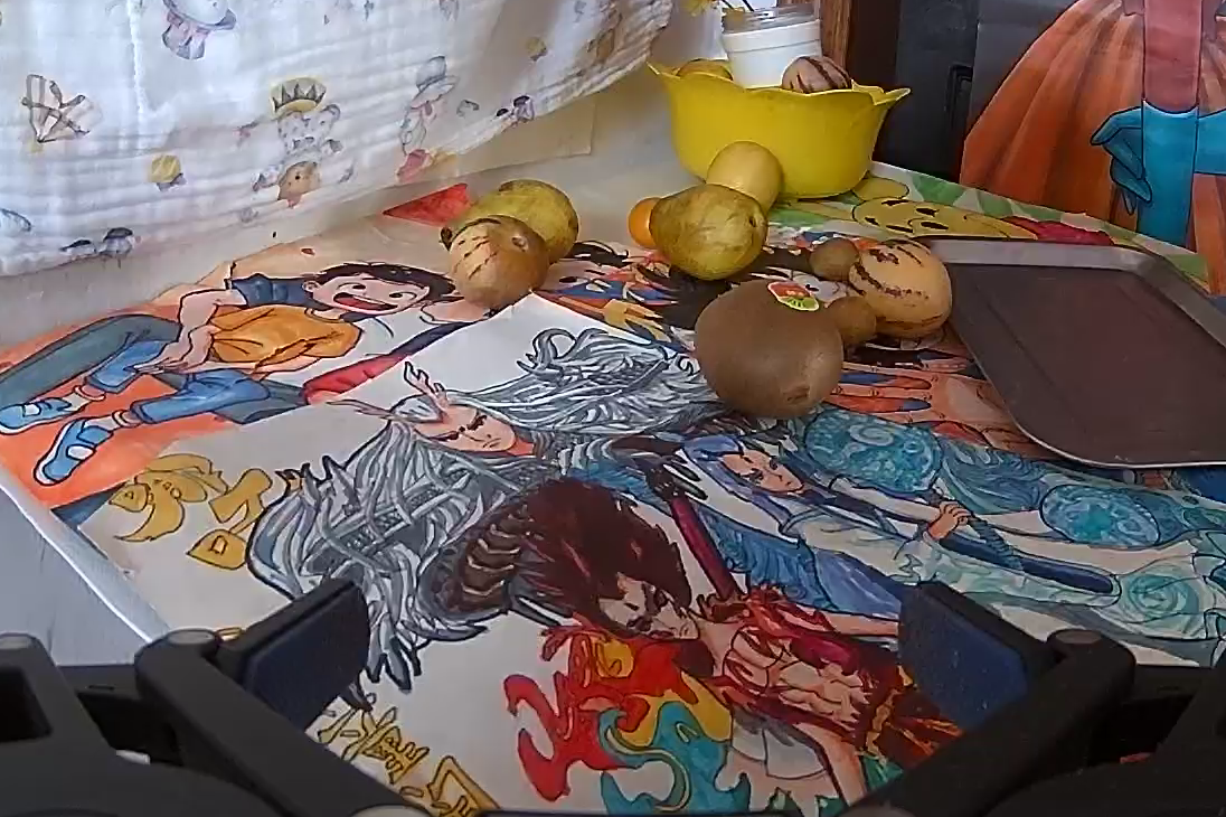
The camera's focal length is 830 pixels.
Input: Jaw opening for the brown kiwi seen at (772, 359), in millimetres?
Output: Approximately 56 millimetres.
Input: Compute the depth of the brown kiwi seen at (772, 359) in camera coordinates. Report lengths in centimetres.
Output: Approximately 30.2 centimetres.
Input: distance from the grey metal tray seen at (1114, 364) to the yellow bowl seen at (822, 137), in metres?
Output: Approximately 0.307 metres.
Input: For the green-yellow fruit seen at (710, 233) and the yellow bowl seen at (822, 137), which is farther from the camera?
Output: The yellow bowl.
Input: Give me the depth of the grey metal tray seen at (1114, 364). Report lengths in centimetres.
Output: Approximately 38.5 centimetres.
